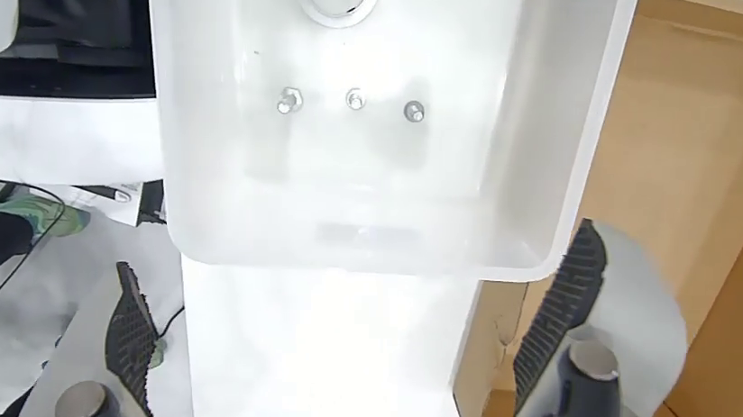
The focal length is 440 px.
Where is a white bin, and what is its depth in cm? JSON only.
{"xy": [501, 29], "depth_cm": 25.7}
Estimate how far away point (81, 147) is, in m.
0.635
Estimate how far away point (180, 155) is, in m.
0.196
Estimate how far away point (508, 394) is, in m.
0.374
